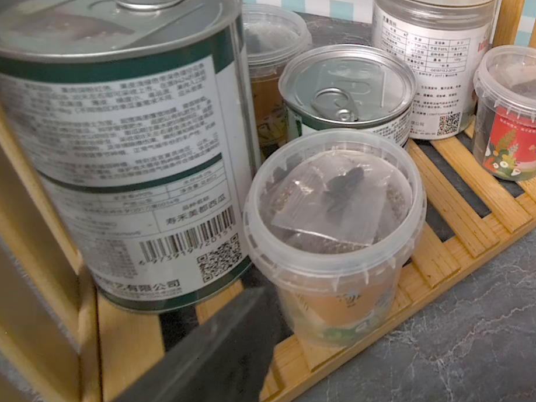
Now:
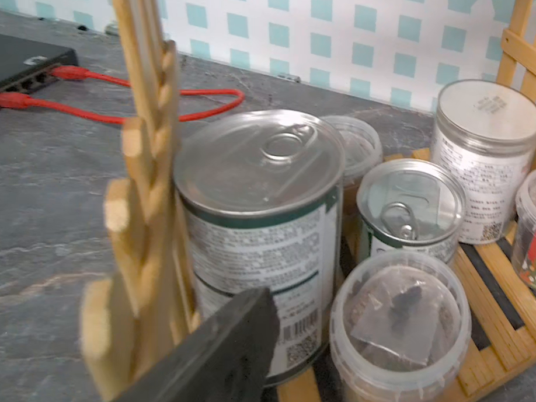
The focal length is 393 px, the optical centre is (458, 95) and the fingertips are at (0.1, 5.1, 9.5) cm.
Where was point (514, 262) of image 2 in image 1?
[476, 152]
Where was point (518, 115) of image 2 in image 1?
out of view
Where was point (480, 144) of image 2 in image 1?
[428, 14]
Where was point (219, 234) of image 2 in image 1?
[40, 96]
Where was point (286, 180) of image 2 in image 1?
[149, 28]
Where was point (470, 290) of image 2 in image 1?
[428, 183]
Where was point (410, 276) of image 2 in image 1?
[349, 159]
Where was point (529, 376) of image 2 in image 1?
[499, 263]
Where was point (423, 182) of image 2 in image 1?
[363, 67]
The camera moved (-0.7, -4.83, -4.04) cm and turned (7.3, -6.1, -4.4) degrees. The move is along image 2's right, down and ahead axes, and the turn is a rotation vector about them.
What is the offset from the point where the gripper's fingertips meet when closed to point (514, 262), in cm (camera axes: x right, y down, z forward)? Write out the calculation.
Same point in image 1: (476, 152)
Lens distortion: small, but non-square pixels can throw off triangulation
Depth by eye ≈ 31.7 cm
Right of the camera ≈ 4.6 cm
Down from the camera ≈ 12.7 cm
From the fingertips = (right, down, depth) - fingertips = (4.6, 12.7, 31.7) - (0.1, 5.1, 9.5) = (4.5, 7.6, 22.2) cm
Between the fingers? no
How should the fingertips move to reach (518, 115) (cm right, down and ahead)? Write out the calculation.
Same point in image 1: out of view, so can't triangulate
Depth by eye ≈ 31.7 cm
Right of the camera = (x - centre x) × depth / focal length = (518 - 458) × 31.7 / 393 = 4.8 cm
Down from the camera = (y - centre y) × depth / focal length = (115 - 95) × 31.7 / 393 = 1.6 cm
From the fingertips = (right, down, depth) - fingertips = (4.8, 1.6, 31.7) - (0.1, 5.1, 9.5) = (4.7, -3.5, 22.2) cm
Between the fingers? no
